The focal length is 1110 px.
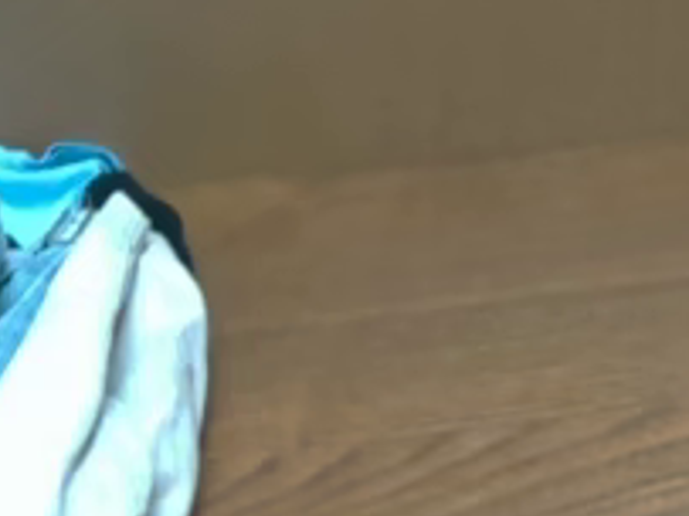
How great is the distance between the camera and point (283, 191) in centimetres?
61.6

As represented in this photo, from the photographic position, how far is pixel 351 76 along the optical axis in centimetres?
60.2

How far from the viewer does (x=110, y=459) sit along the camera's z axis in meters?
0.348

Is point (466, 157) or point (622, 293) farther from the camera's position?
point (466, 157)

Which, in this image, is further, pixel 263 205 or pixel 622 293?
pixel 263 205

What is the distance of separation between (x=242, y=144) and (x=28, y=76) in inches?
4.30

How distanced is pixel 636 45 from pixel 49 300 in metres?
0.336

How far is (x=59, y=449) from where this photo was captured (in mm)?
339

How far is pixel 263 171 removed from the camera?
63.4cm

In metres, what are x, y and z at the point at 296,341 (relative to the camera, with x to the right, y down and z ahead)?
(-0.017, 0.035, 0.479)

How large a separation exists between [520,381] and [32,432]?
17.7 cm

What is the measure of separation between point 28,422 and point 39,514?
0.038m

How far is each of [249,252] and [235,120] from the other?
3.75 inches

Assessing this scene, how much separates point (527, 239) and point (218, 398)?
0.170 m

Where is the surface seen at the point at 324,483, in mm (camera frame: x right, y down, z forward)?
(-5, 79, 393)

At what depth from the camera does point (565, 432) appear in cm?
39.4

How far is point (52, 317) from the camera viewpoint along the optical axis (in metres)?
0.402

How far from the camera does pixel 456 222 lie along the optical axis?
55.5cm

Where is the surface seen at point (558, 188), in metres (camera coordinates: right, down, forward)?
(0.113, -0.037, 0.575)

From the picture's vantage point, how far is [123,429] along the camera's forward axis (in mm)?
362
